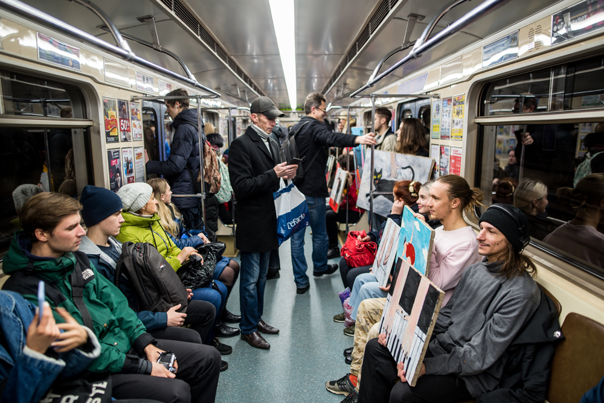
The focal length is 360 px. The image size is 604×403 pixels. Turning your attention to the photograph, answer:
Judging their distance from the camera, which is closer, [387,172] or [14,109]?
[14,109]

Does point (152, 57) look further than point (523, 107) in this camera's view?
Yes

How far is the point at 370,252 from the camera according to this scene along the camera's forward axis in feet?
10.8

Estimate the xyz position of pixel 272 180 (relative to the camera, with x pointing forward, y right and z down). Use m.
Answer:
(2.78, -0.22, -0.16)

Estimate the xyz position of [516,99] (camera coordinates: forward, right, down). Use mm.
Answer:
(2592, 1526, -723)

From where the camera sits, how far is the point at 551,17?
2105 millimetres

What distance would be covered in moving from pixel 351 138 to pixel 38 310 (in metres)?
2.96

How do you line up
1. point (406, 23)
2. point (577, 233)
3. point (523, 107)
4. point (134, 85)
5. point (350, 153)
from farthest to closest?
point (350, 153), point (134, 85), point (406, 23), point (523, 107), point (577, 233)

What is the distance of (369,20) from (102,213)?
303cm

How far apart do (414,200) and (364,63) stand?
103 inches

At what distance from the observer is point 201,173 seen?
12.5 feet

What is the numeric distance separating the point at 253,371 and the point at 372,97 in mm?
2707

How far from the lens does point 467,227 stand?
229 cm

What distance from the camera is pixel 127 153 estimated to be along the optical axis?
367cm

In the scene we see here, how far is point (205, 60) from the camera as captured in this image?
4.78m

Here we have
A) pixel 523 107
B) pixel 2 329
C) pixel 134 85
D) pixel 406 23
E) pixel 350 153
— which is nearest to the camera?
pixel 2 329

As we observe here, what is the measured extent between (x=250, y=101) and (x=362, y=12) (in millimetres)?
7927

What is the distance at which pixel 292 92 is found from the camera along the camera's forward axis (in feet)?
33.3

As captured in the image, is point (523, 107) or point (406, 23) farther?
point (406, 23)

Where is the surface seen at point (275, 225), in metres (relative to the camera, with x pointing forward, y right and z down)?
(2.96, -0.21, 0.19)

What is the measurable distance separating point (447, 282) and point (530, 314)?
1.69 feet

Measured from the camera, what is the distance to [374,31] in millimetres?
3607

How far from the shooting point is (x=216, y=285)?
2.95 meters
